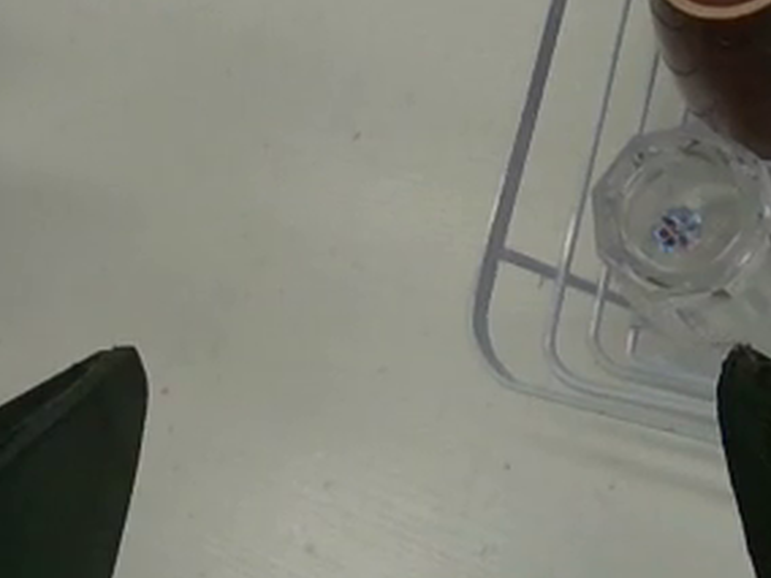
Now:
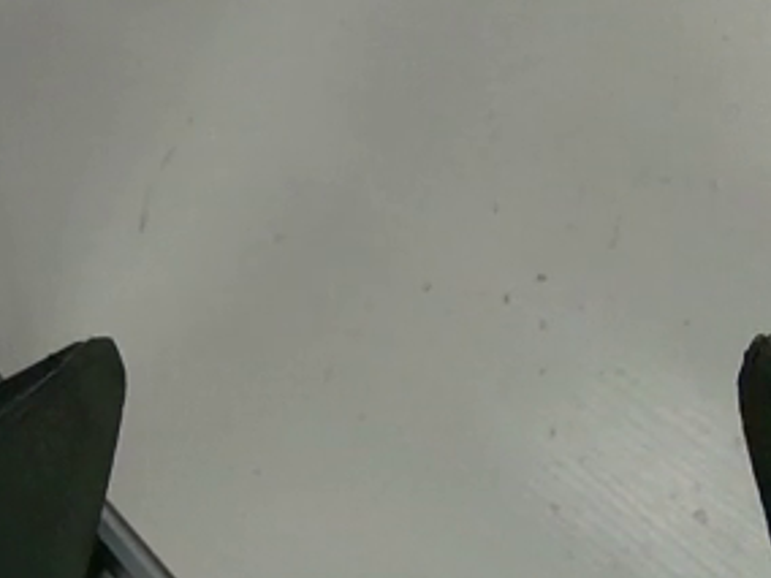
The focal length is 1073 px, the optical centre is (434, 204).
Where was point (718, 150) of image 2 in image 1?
[281, 266]
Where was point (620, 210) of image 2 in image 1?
[217, 325]
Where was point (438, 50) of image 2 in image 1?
[55, 219]
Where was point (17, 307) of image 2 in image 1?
out of view
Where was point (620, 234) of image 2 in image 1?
[220, 344]
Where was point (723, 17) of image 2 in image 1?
[272, 165]
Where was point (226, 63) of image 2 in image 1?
out of view
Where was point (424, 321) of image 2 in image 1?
hidden
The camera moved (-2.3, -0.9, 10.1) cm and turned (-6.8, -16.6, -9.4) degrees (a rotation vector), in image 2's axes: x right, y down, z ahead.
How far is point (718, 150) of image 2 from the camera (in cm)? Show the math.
In image 1: (281, 266)
Lens distortion: small
Corrected for the turn = (281, 266) rotated by (6.8, 16.6, 9.4) degrees = (595, 138)
Shift in x = 595 - 718 = -123 px
Pixels from centre = 595 - 434 = 161 px
Depth = (focal length * move right - pixels from centre * move ahead) / shift = (1073 * (-2.3) - 161 * 10.1) / (-123) = (-2467.9 - 1626.1) / (-123) = -4094 / (-123) = 33.3 cm
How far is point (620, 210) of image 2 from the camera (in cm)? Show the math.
In image 1: (217, 325)
Lens distortion: small
Corrected for the turn = (217, 325) rotated by (6.8, 16.6, 9.4) degrees = (524, 185)
Shift in x = 524 - 620 = -96 px
Pixels from centre = 524 - 434 = 90 px
Depth = (focal length * move right - pixels from centre * move ahead) / shift = (1073 * (-2.3) - 90 * 10.1) / (-96) = (-2467.9 - 909) / (-96) = -3376.9 / (-96) = 35.2 cm
